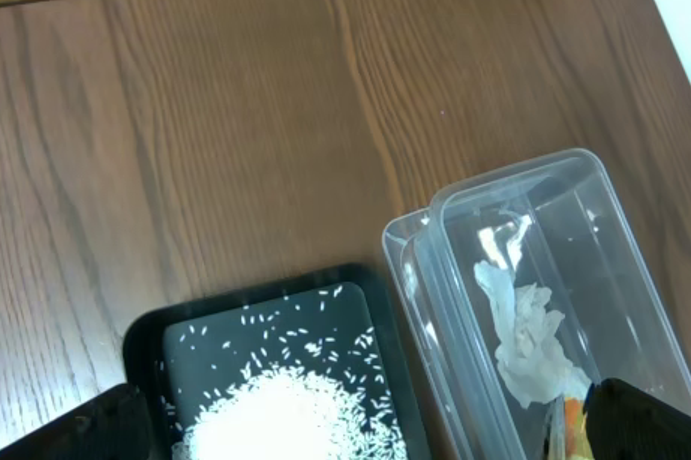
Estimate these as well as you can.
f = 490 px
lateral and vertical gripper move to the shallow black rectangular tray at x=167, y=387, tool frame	left by 14 cm, down by 18 cm
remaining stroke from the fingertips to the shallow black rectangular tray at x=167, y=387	20 cm
